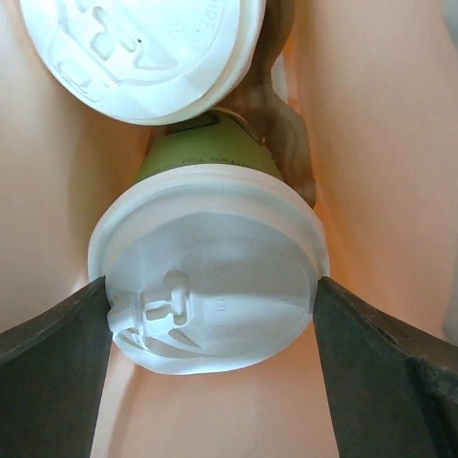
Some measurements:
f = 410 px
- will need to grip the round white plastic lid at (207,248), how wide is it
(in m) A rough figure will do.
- Roughly 0.07 m
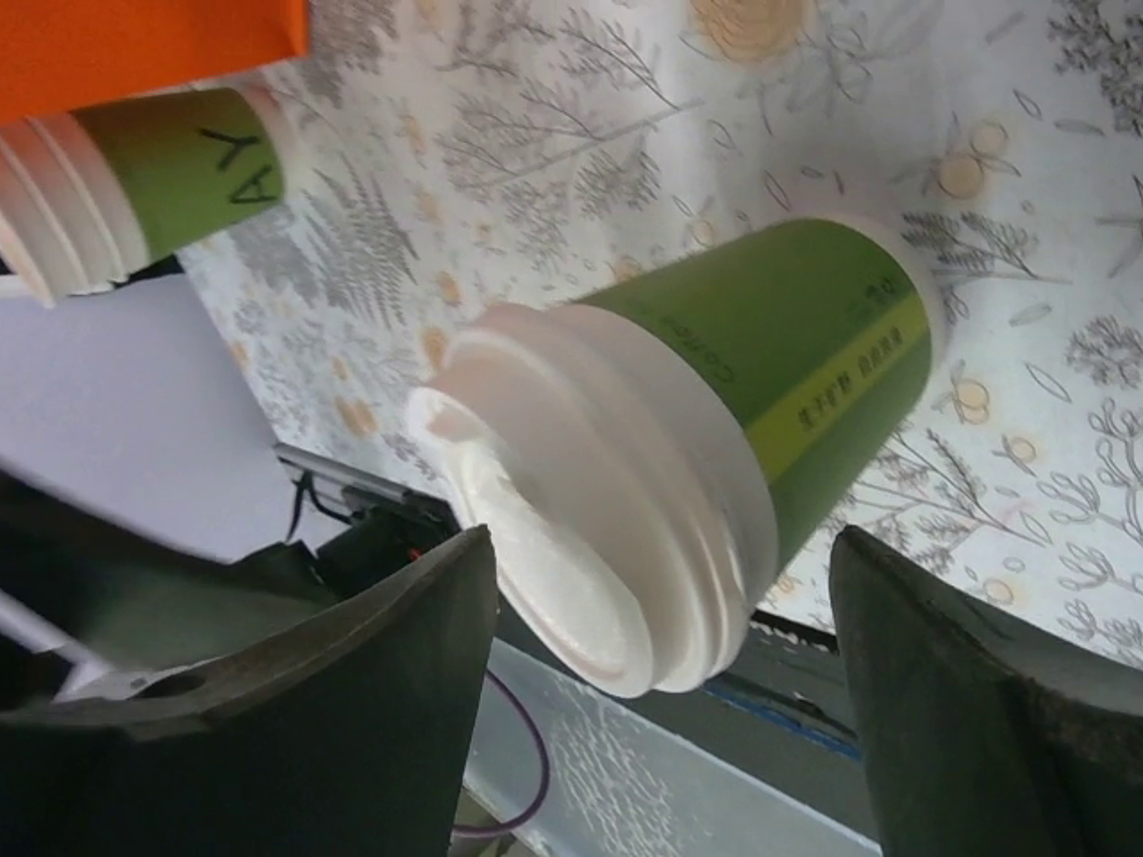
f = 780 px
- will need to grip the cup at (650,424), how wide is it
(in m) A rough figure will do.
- Roughly 0.07 m
